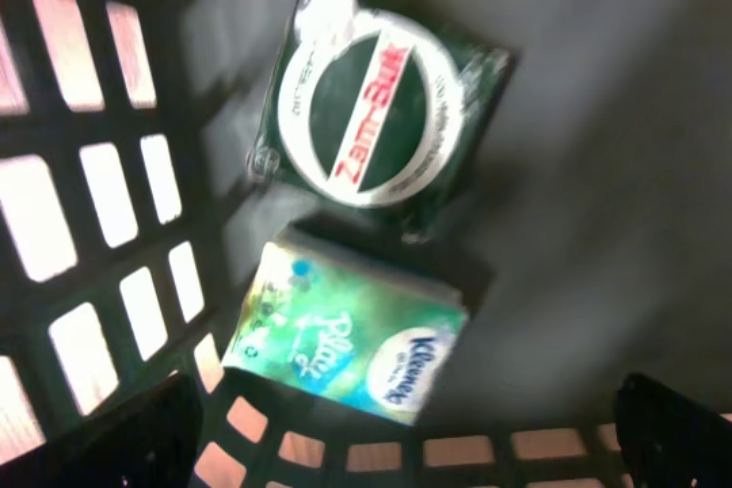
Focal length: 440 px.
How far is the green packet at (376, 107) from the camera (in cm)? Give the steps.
Real size ≈ 6.5 cm
Endpoints: (273, 74), (475, 140)
Apparent size = √((475 − 273)² + (140 − 74)²) = 213 px
Distance = focal length × real size ÷ apparent size = 440 × 6.5 ÷ 213 = 13.4 cm
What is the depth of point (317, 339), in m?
0.151
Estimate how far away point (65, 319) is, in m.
0.101
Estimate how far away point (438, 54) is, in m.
0.128
